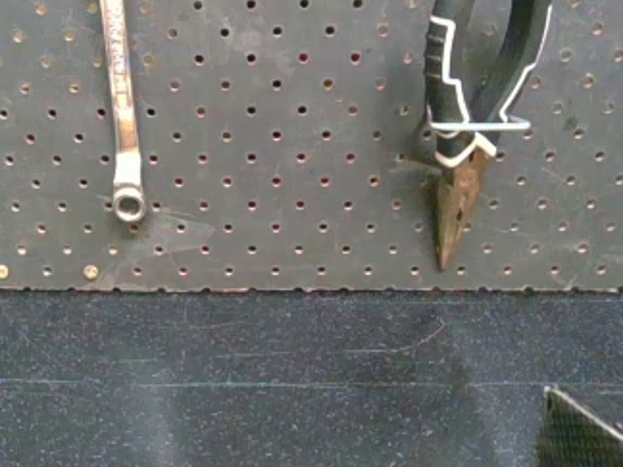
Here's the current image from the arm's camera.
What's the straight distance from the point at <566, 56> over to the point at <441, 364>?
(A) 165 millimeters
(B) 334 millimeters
A

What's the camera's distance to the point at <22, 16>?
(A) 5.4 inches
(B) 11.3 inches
B

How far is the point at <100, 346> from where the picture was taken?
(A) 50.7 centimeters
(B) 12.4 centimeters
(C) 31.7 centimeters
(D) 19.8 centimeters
C

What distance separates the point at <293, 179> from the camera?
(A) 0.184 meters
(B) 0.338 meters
B

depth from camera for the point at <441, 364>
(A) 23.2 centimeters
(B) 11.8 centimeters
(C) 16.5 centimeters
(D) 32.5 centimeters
D

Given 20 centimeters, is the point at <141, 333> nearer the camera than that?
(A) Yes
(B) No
B

